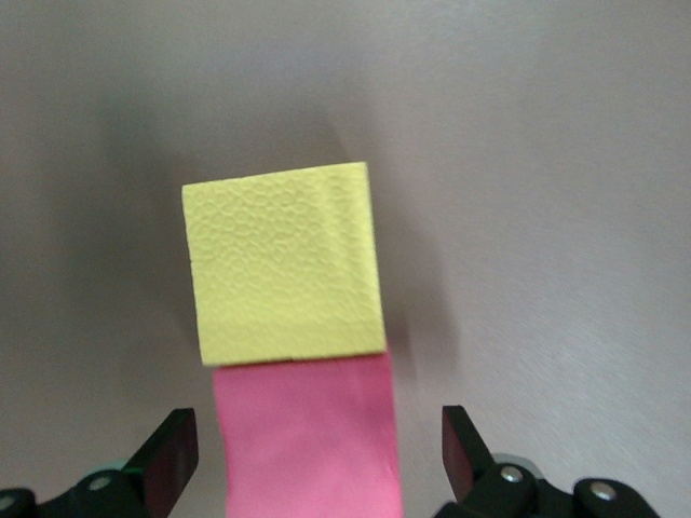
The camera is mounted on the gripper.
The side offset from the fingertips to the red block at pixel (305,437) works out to 4mm left.
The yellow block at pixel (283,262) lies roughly 67mm from the fingertips.
